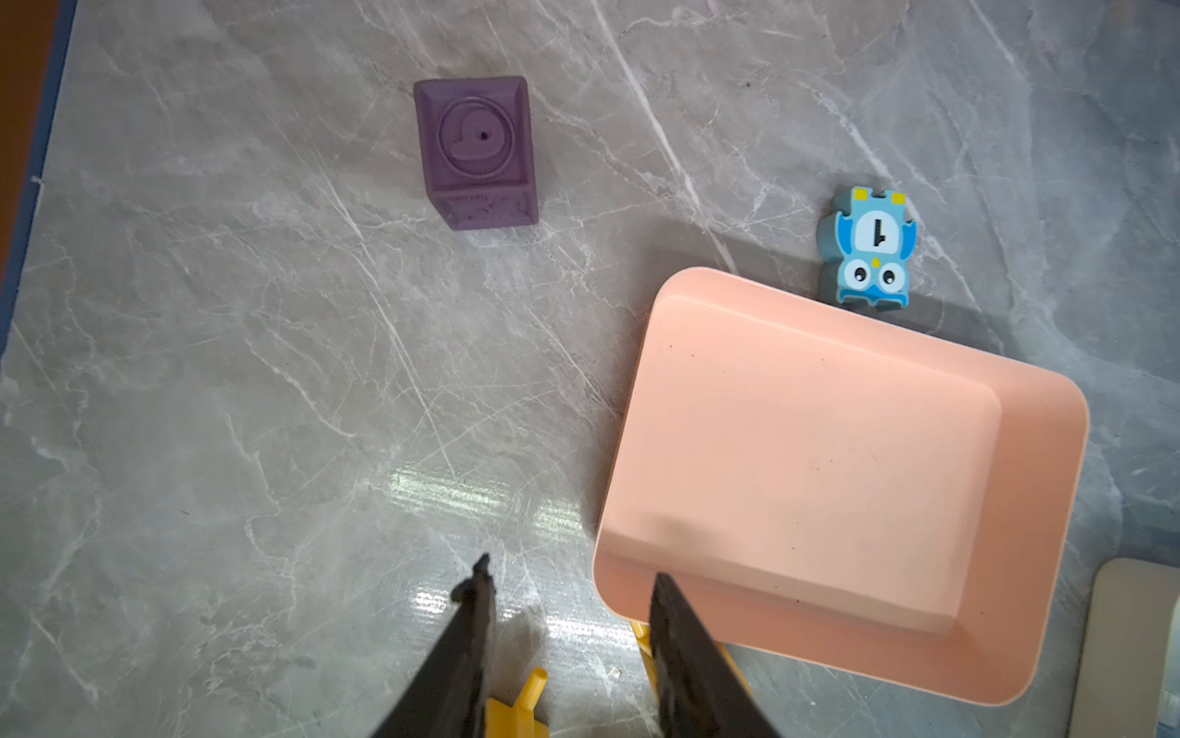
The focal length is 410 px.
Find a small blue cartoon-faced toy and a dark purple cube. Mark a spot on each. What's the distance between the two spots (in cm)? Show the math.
Small blue cartoon-faced toy: at (866, 234), depth ≈ 25.7 cm
Dark purple cube: at (473, 114), depth ≈ 20.8 cm
Gap in the image plane ≈ 23.7 cm
Depth gap = 25.7 − 20.8 = 4.9 cm
Straight-line distance = √(gap in the image plane² + depth gap²) = √(23.7² + 4.9²) = 24.2 cm
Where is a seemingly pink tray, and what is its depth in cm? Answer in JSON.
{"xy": [850, 462], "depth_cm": 27.4}
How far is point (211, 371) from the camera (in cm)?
24.9
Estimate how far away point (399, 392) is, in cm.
25.6
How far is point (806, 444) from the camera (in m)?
0.272
